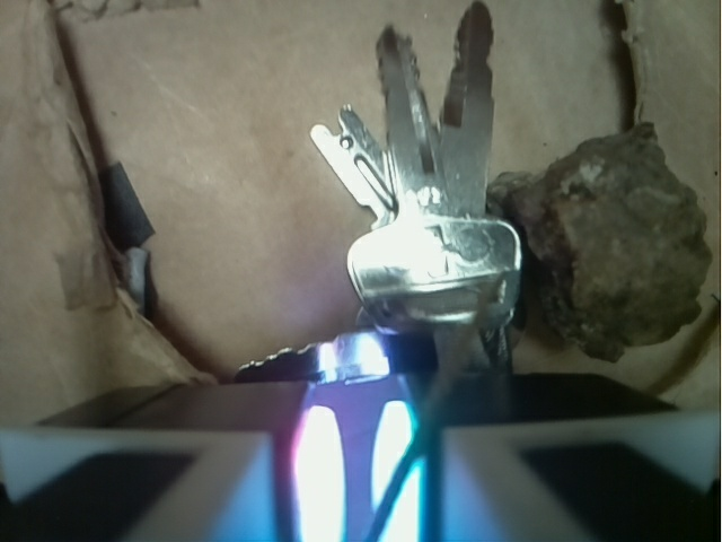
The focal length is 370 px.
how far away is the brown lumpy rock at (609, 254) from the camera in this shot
around 0.050 m
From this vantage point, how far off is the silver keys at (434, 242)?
around 0.061 m
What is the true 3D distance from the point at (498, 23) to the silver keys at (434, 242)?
around 0.045 m
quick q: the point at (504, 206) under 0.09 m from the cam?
yes
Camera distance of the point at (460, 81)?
around 0.067 m
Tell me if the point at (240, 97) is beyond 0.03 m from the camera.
yes
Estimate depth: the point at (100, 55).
around 0.060 m
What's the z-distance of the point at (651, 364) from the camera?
around 0.077 m
